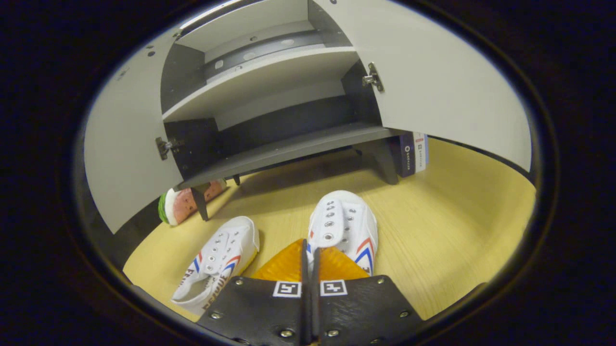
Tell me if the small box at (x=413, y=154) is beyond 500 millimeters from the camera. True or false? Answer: False
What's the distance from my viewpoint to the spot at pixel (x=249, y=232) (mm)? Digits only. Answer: 191
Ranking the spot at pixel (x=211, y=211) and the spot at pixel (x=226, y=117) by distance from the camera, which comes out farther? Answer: spot at pixel (x=226, y=117)
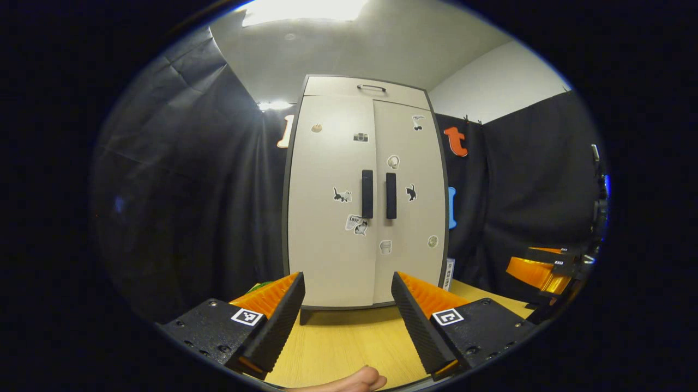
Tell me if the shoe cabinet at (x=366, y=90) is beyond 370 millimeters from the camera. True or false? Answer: True
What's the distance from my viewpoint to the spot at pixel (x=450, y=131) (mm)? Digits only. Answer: 1048
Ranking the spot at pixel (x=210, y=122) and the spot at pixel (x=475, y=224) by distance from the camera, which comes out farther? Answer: spot at pixel (x=475, y=224)
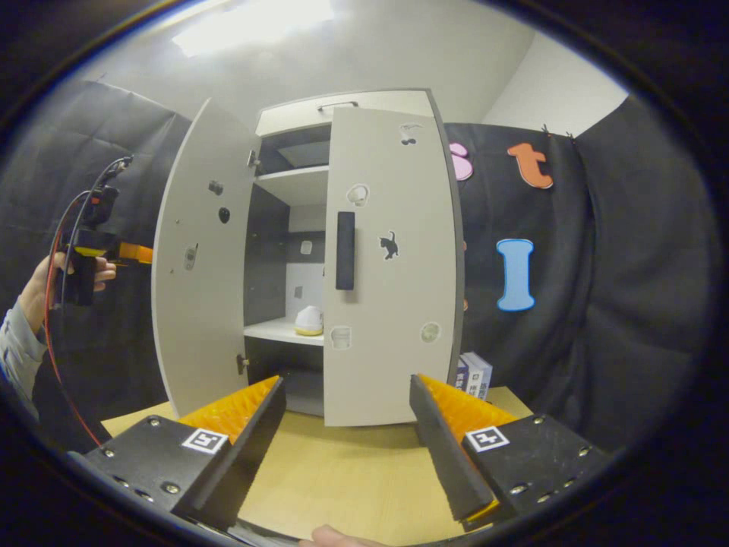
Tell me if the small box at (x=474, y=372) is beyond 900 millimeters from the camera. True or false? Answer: False
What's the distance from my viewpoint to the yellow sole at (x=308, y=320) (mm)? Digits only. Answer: 532
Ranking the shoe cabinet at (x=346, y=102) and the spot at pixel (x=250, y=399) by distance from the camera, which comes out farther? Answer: shoe cabinet at (x=346, y=102)
